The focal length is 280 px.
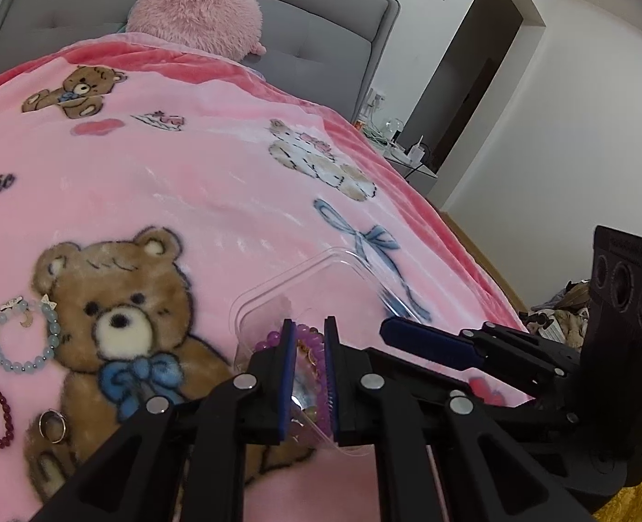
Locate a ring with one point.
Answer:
(52,425)

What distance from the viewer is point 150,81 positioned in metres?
0.408

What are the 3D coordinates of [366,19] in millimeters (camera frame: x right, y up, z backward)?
(189, 964, -815)

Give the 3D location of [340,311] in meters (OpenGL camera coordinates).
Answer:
(0.018, -0.044, -0.247)

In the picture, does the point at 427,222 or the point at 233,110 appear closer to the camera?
the point at 233,110

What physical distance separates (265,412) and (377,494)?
143 millimetres

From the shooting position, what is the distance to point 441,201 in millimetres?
2160

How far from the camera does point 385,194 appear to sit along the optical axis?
0.517 m

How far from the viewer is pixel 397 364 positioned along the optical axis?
0.114 meters

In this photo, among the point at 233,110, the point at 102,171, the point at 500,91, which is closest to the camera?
the point at 102,171

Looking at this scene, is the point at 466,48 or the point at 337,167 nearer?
the point at 337,167

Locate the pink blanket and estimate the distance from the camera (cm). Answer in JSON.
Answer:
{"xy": [224, 180], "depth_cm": 31.2}

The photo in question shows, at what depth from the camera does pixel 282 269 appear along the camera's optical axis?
0.253 m

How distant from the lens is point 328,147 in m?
0.606

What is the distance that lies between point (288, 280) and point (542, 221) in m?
2.089

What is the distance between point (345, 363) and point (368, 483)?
0.128 meters

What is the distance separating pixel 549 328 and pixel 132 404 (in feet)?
5.998

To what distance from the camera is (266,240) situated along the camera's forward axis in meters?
0.269

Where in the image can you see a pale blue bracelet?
(25, 338)

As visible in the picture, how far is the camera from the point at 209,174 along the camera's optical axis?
309 mm

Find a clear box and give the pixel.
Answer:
(354,268)
